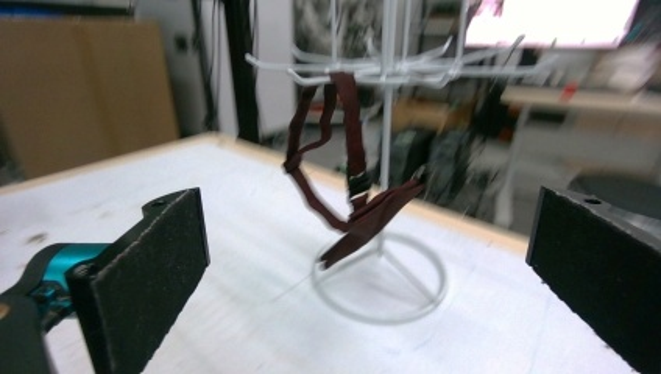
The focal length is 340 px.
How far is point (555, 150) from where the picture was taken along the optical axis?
5.126 feet

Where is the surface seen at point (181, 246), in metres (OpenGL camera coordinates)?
(-0.035, -0.014, -0.079)

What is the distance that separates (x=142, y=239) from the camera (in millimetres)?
65

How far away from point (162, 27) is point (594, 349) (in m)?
2.59

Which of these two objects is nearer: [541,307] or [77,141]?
[541,307]

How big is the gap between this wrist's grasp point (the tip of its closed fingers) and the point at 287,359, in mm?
202

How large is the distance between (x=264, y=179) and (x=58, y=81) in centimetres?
165.3

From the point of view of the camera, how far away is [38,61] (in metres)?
1.53

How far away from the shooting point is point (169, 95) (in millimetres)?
1988

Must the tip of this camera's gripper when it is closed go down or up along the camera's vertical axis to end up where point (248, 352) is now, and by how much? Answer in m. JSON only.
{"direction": "down", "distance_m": 0.125}

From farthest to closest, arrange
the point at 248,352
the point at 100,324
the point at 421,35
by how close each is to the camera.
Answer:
the point at 421,35 → the point at 248,352 → the point at 100,324

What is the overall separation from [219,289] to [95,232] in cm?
20.5

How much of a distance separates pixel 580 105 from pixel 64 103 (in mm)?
2211

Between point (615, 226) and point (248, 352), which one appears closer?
point (615, 226)

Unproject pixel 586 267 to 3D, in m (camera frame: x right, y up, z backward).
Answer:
(0.056, -0.018, -0.074)

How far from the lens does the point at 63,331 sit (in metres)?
0.28

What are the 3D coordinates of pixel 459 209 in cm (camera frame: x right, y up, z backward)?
(72.1, -12.9, -189.2)

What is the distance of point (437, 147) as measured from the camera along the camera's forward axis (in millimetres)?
1776

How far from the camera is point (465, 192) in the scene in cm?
203.0

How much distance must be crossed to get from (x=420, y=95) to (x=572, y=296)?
3.04 metres

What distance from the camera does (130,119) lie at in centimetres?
186.7

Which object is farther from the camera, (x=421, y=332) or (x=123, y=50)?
(x=123, y=50)

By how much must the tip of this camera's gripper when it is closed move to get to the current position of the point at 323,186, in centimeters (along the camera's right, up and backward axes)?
(-1.9, 0.7, -42.7)

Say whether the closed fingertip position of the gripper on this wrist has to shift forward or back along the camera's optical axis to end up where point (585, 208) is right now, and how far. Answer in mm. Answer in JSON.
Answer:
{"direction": "back", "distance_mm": 38}

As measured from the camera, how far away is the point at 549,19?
4.502 feet

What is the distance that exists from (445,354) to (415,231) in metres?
0.18

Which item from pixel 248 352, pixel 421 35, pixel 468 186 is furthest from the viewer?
pixel 421 35
